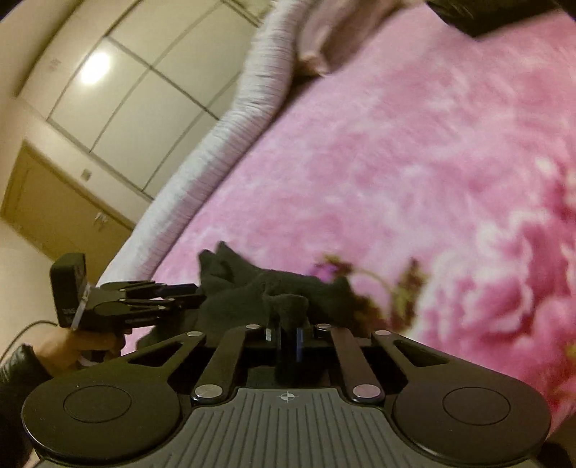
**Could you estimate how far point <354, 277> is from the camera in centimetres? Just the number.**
20.4

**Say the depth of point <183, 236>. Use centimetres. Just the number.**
79.6

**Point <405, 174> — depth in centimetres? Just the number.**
22.4

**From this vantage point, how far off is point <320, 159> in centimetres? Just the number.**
38.6

